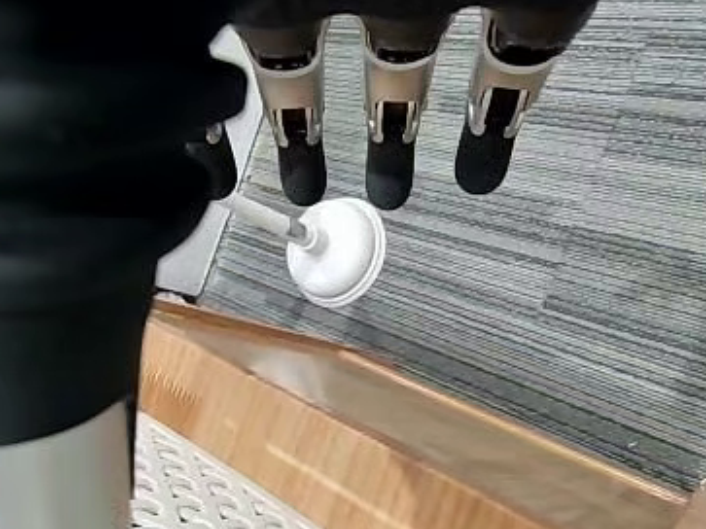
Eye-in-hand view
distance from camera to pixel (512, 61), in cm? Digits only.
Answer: 14.0
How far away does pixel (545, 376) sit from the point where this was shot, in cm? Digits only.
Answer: 58.7
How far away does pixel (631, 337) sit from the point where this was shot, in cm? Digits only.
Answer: 56.1
